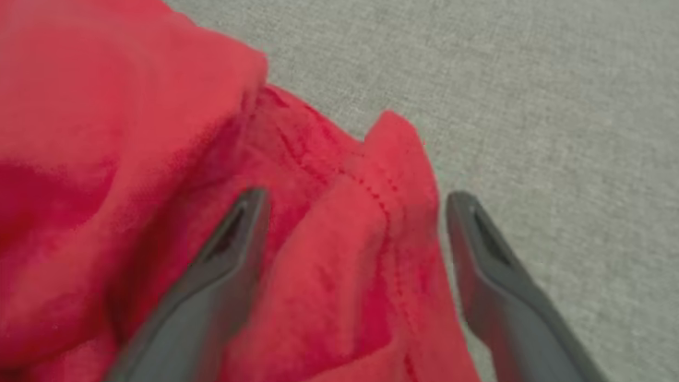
pixel (488, 275) distance to camera:
3.2 in
3D dist pixel (494, 198) to pixel (120, 42):
4.4 in
sensor-to-pixel (396, 232) distance:
4.3 in
pixel (651, 205) range from camera:
5.1 in
camera range to pixel (494, 198):
5.0 in
range to pixel (419, 357):
4.0 in
pixel (81, 71) range from camera:
4.5 in
